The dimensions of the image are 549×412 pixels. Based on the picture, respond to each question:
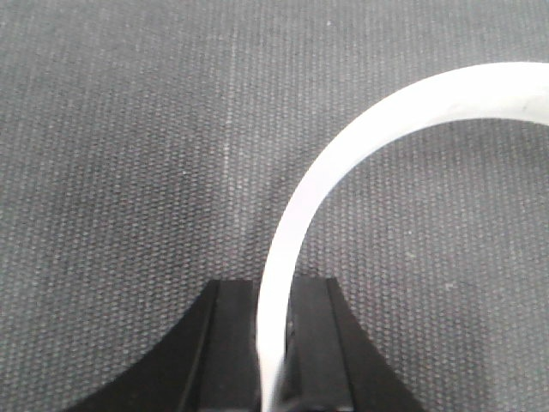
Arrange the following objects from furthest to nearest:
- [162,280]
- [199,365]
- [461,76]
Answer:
[162,280]
[461,76]
[199,365]

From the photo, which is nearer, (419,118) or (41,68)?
(419,118)

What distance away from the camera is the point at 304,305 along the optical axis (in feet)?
0.314

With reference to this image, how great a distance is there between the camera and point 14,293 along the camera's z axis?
0.432 ft

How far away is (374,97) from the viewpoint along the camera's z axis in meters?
0.160

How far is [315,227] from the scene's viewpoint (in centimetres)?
14.4

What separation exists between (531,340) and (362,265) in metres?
0.059

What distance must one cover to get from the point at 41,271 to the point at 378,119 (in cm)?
11.3

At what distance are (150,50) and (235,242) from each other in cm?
8.0

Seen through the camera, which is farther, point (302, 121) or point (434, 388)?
point (302, 121)

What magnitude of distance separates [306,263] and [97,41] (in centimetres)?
11.2

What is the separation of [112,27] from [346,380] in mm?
146

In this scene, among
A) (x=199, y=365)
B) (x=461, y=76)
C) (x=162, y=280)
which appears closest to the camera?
(x=199, y=365)

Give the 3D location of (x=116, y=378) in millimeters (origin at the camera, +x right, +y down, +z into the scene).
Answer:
(-25, 33, 73)

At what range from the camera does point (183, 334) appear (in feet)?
0.282

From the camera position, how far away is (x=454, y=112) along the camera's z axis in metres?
0.124

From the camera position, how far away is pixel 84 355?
0.128m

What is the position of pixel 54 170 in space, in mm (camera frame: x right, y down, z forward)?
(-71, -5, 144)

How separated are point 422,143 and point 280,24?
0.234 ft

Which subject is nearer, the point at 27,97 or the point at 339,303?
the point at 339,303

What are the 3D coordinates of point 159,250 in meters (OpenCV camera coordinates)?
(-0.035, 0.021, 0.139)

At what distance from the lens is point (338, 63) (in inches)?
6.42

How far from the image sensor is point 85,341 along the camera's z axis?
0.129 m
